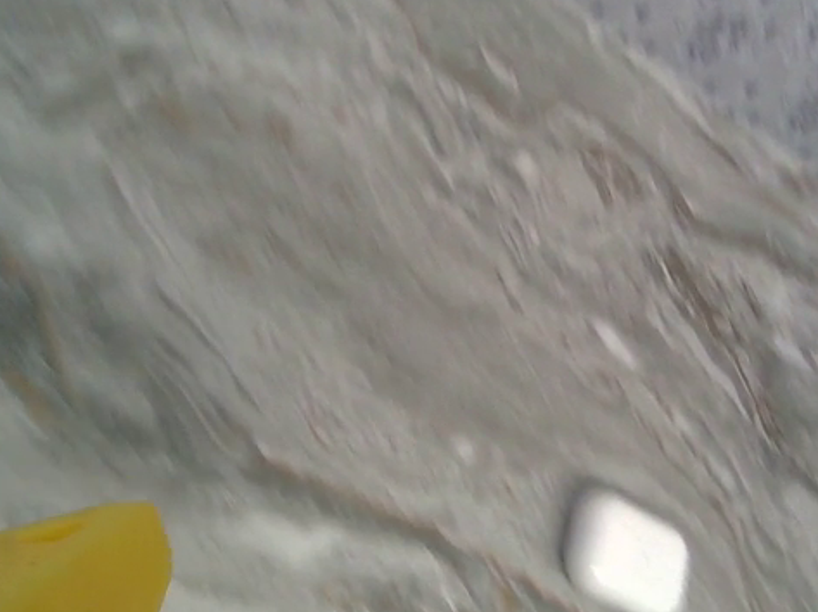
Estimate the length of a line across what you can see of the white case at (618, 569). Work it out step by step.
Real span ≈ 4.4 cm
Edges: (601, 601), (651, 512)
Span in the image = sqrt((651 - 601)^2 + (601 - 512)^2) = 102 px
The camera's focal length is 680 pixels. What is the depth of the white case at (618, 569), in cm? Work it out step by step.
Distance = focal length * real span / span in the image = 680 * 4.4 / 102 = 29.3 cm
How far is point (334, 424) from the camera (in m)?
0.266
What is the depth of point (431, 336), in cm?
30.7
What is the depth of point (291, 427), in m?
0.256
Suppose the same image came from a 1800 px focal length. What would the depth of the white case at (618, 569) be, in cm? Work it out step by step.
Distance = focal length * real span / span in the image = 1800 * 4.4 / 102 = 77.6 cm
